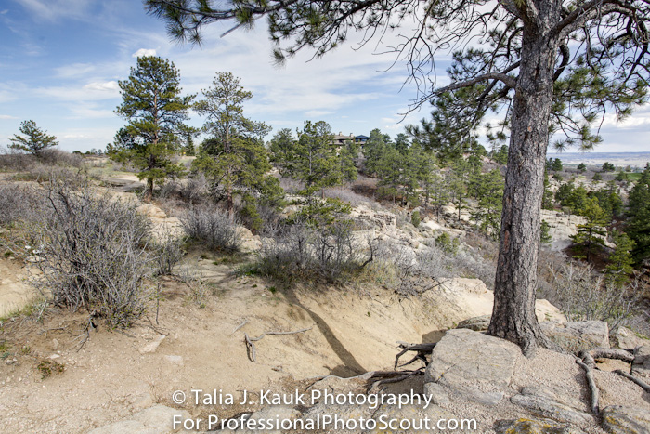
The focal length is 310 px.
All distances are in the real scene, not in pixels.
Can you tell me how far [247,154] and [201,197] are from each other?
496 centimetres

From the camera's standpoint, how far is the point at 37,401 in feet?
8.20

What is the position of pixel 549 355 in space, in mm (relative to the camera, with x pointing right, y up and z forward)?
(2302, -1420, 3145)

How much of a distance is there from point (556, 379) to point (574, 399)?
11.4 inches

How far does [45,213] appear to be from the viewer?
11.3 ft

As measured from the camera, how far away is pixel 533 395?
250cm

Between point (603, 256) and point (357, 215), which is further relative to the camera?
point (603, 256)

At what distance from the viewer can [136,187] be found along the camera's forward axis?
1958cm

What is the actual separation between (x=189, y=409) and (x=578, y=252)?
131ft

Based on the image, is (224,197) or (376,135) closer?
(224,197)

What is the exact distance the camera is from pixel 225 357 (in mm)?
3764

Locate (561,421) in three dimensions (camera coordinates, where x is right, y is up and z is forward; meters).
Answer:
(1.67, -1.44, 2.16)

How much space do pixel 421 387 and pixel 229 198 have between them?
14.2m

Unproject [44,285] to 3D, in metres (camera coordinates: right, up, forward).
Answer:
(-3.22, -0.79, 3.51)

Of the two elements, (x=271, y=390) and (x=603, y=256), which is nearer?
(x=271, y=390)

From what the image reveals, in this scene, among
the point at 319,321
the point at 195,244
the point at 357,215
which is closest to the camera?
the point at 319,321

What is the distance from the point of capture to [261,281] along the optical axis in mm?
6098

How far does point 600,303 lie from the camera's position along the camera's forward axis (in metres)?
6.90

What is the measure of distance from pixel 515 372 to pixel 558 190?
199 ft

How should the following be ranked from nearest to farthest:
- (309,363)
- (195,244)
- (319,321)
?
(309,363)
(319,321)
(195,244)

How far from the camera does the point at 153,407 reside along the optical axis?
269cm

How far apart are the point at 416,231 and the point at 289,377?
2268 cm

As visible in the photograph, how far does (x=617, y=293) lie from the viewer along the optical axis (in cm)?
754
